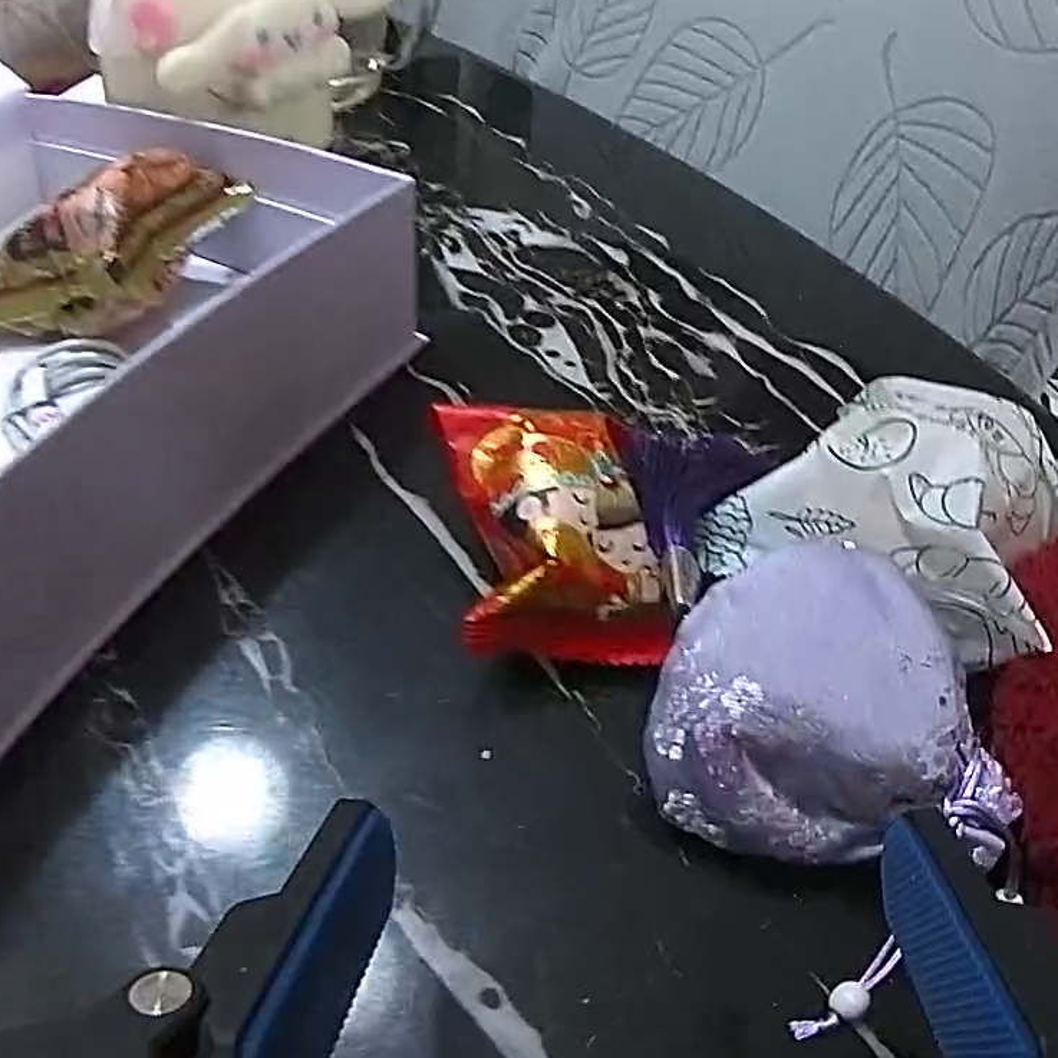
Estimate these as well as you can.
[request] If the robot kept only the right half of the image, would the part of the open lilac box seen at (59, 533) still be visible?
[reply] No
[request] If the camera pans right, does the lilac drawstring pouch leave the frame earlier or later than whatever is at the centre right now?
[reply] Later
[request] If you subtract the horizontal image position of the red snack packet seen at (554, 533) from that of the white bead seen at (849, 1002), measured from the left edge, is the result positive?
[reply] Yes
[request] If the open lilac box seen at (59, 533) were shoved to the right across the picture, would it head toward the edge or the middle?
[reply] The middle
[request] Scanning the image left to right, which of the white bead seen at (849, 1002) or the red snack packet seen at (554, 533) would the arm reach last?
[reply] The white bead
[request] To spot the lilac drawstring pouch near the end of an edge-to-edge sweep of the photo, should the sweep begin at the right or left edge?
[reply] Left
